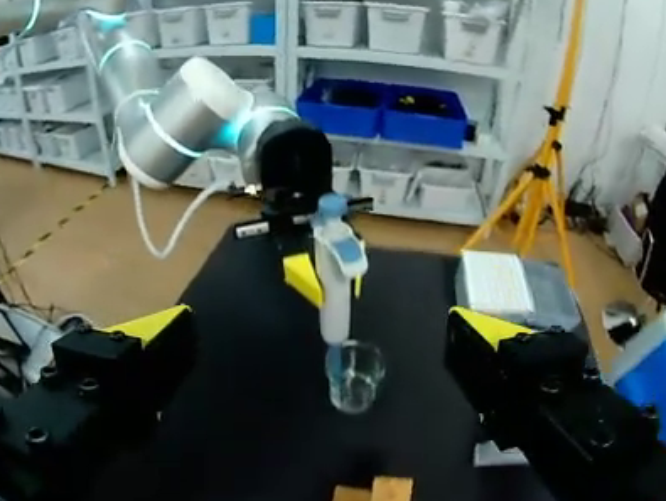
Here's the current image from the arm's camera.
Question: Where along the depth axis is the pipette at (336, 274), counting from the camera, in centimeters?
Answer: 24.6 centimeters from the camera.

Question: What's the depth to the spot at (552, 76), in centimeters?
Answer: Roughly 171.7 centimeters.

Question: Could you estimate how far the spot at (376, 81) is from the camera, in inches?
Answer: The camera is 79.8 inches from the spot at (376, 81).

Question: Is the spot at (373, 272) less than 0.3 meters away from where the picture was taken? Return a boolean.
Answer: false

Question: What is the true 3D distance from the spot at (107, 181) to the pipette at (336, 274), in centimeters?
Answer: roughly 271.9 centimeters

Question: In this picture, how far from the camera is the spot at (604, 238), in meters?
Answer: Roughly 1.926 meters.

